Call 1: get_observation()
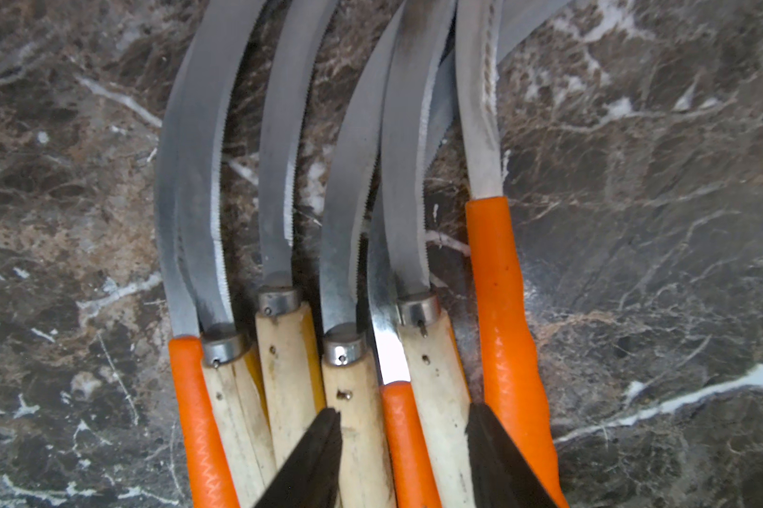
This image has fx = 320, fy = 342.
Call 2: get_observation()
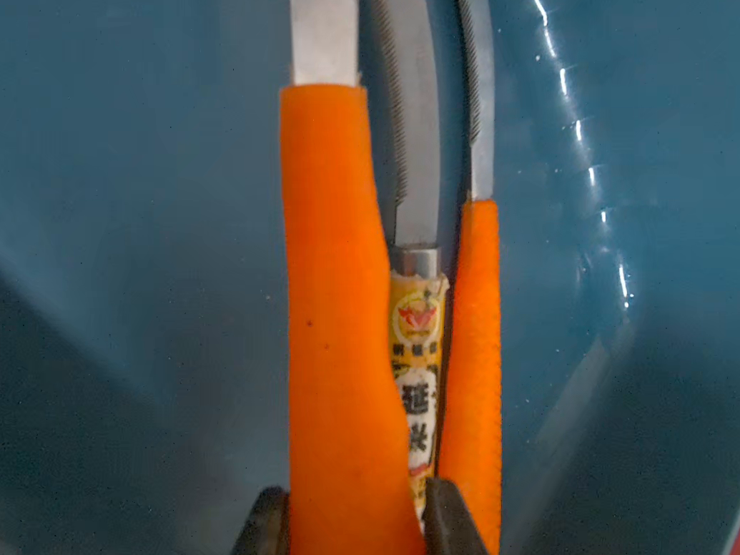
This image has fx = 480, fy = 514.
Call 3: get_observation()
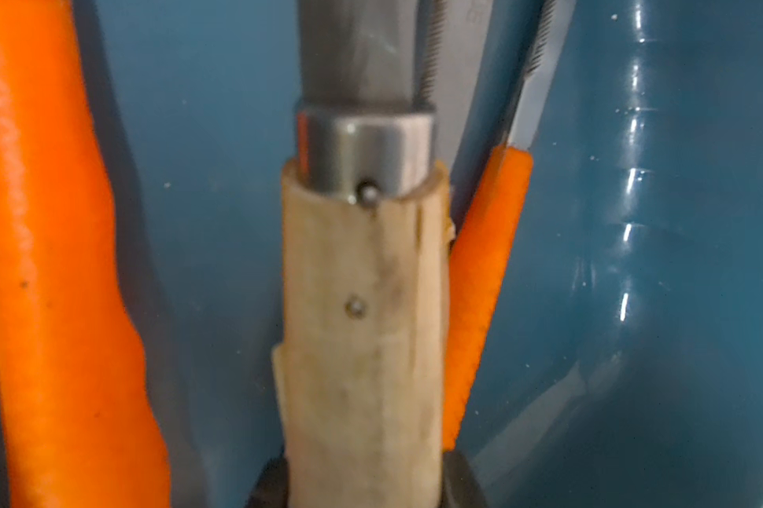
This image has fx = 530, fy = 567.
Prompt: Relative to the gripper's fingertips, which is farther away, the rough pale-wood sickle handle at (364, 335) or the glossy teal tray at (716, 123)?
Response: The glossy teal tray.

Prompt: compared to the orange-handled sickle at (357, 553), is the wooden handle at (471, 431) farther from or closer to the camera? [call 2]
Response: Farther.

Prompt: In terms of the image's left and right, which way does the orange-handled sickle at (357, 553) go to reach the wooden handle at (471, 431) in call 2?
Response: Right.

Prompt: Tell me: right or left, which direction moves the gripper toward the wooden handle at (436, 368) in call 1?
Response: Right.

